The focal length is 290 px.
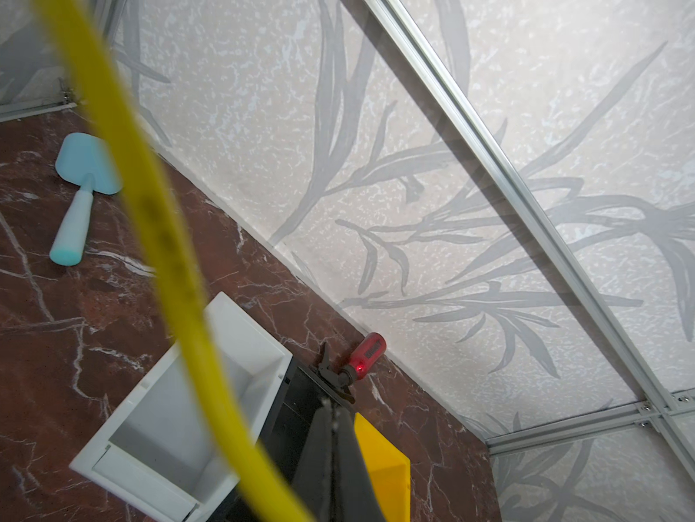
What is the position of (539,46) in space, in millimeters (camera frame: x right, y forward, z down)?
(244, 385, -256)

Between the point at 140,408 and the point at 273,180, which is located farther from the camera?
the point at 273,180

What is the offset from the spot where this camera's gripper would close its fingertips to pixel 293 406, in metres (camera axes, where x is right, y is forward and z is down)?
(-0.074, 0.329, 0.147)

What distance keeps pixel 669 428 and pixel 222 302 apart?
90.3 centimetres

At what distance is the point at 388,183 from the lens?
50.8 centimetres

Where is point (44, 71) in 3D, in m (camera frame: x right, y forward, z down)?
(-0.449, 0.407, -0.262)

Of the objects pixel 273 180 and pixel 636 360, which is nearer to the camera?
pixel 273 180

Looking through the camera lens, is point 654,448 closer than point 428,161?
No

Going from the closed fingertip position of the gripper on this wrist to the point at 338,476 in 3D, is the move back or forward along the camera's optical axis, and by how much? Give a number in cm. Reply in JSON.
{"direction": "back", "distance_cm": 2.8}

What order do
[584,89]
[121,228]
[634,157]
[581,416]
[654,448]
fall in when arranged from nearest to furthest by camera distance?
[121,228] < [584,89] < [634,157] < [654,448] < [581,416]

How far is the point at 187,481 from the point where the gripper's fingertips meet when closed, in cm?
30.5

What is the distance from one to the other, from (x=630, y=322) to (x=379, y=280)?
1.586 ft

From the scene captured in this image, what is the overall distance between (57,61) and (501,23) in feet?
2.07

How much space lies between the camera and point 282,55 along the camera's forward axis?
16.62 inches

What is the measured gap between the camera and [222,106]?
1.543 ft

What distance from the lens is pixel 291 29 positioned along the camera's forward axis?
40.4 cm

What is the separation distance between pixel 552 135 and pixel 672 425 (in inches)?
25.19

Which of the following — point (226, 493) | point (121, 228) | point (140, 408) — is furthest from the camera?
point (121, 228)

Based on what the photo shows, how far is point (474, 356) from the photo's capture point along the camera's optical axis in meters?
0.70

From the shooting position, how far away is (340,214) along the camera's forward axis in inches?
21.67

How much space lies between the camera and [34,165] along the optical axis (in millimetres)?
334

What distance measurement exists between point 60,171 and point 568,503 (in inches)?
43.71

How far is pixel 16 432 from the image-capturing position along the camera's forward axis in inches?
9.06

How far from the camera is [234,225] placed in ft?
1.74

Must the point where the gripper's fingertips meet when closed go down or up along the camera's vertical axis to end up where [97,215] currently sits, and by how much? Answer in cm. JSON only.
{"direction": "up", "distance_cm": 10.6}

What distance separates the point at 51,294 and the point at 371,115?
1.482ft

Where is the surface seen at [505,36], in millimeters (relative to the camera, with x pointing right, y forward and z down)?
(200, 383, -268)
